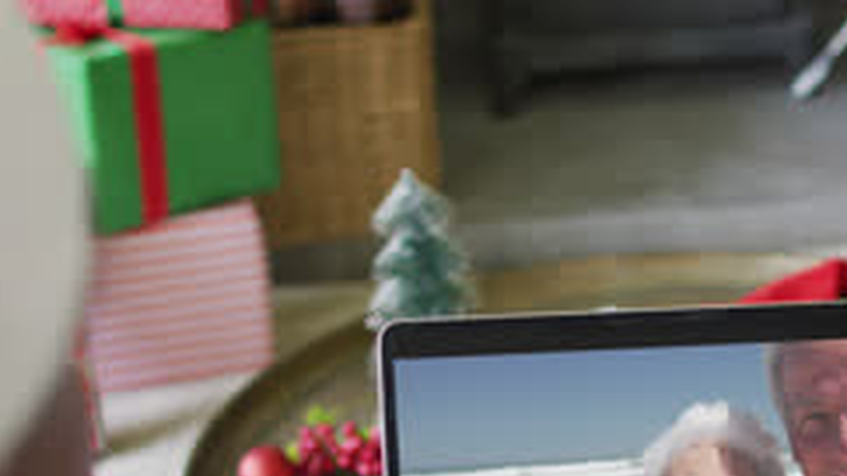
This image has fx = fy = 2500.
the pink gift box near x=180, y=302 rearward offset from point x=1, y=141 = 170 centimetres.
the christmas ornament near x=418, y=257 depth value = 225 centimetres.
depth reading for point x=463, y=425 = 165 centimetres.
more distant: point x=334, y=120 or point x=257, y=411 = Point x=334, y=120.
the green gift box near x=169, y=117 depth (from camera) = 275 centimetres.
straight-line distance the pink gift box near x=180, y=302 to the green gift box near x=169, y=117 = 22 centimetres.
